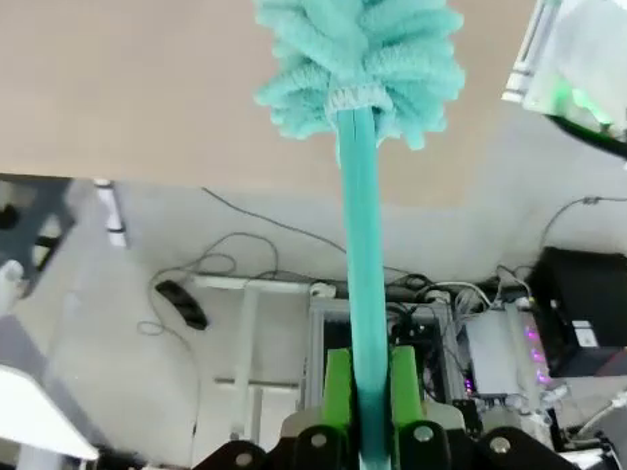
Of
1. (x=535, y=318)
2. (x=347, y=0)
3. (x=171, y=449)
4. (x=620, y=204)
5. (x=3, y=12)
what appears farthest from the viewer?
(x=171, y=449)

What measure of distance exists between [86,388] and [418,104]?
348.7 cm

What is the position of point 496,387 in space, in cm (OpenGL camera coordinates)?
(75.2, -63.5, -185.6)

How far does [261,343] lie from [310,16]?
2312 millimetres

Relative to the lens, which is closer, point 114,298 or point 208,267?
point 208,267

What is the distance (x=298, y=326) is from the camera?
7.288 feet

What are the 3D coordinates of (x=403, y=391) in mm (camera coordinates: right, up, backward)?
(23, -41, -121)

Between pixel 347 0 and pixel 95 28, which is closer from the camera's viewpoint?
pixel 347 0

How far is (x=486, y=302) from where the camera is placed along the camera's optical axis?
1976 mm

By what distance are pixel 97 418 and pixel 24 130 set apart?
3.626 m

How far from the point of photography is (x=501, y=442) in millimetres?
97

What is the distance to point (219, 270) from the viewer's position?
78.22 inches

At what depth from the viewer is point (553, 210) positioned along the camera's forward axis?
163.4 centimetres

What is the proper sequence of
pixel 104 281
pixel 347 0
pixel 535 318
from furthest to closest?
1. pixel 104 281
2. pixel 535 318
3. pixel 347 0

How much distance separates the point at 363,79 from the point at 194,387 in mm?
2968

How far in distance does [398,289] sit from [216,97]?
1604 mm

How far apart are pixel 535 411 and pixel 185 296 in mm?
1572

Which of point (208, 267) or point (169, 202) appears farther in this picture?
point (208, 267)

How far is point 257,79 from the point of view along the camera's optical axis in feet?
1.443

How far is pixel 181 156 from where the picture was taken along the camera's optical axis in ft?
1.656

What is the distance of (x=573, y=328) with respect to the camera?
1.582m

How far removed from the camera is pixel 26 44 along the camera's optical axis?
0.399 metres

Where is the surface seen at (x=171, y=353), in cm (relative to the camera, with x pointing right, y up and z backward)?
(-78.3, -64.7, -254.0)
